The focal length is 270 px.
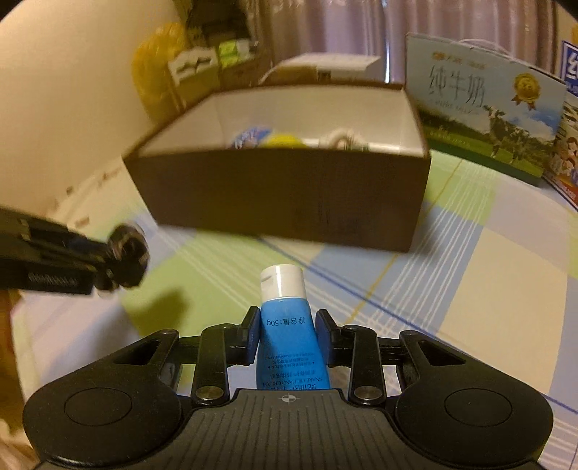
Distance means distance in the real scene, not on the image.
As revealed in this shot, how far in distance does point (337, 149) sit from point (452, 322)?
185 millimetres

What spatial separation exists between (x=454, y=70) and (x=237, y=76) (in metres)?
1.011

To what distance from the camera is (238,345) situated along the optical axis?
0.314 feet

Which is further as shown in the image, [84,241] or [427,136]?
[427,136]

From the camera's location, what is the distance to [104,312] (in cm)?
26.5

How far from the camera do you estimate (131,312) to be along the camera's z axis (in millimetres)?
264

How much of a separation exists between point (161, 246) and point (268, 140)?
9.63 inches

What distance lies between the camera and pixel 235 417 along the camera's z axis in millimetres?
49

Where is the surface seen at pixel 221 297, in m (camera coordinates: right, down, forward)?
(-0.068, 0.048, 0.268)

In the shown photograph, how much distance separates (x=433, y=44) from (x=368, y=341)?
1.406 ft

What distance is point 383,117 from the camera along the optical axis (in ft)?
1.259

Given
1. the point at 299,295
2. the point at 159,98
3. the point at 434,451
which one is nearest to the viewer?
the point at 434,451

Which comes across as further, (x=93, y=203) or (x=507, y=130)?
(x=93, y=203)

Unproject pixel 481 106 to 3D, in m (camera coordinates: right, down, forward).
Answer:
(0.299, -0.223, 0.294)

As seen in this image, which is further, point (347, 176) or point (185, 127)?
point (185, 127)

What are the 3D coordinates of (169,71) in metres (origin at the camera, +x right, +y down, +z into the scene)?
(-0.621, -0.926, 1.074)

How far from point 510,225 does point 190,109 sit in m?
0.516

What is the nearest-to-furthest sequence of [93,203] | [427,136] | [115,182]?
[427,136] → [93,203] → [115,182]

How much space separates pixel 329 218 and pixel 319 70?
0.332 meters

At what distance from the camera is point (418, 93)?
34.8 centimetres

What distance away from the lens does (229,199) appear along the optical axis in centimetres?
28.2

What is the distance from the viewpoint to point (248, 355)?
98 millimetres

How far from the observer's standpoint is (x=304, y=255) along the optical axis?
29.0cm
